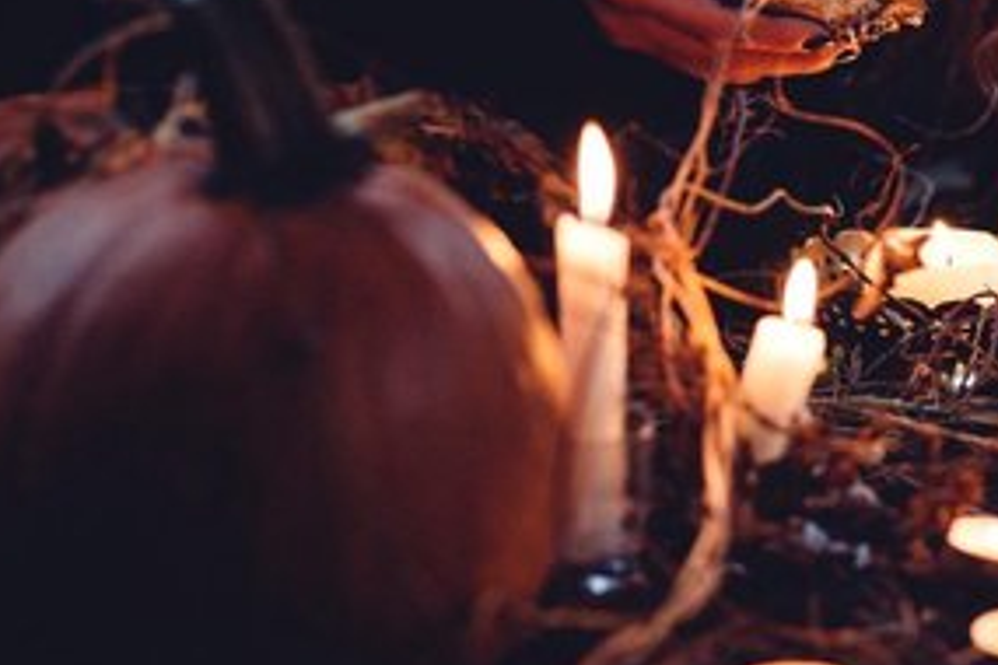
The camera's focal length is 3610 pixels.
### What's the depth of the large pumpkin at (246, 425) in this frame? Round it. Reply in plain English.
The camera is 1.08 meters from the large pumpkin at (246, 425).

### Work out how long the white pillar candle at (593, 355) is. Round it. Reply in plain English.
Approximately 0.14 meters.

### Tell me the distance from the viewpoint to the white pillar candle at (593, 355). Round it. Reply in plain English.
About 1.17 meters.

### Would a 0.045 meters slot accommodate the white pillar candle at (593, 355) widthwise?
yes

